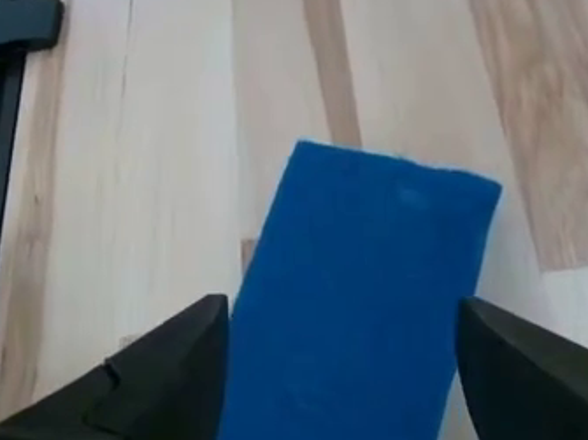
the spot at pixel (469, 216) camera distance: 15.8 cm.
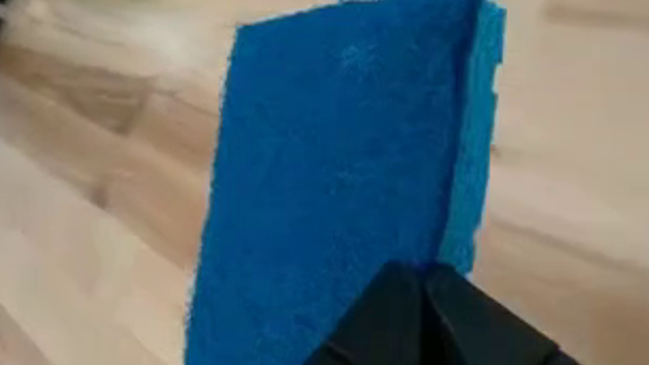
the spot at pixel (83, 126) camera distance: 45.8 cm.
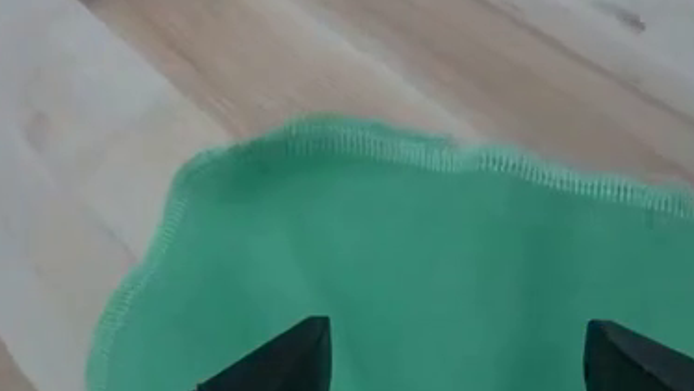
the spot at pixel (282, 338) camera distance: 9.5 cm.
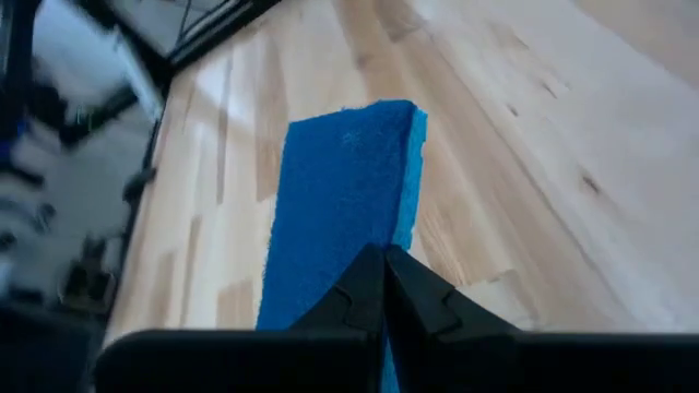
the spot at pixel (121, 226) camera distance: 44.3 cm.
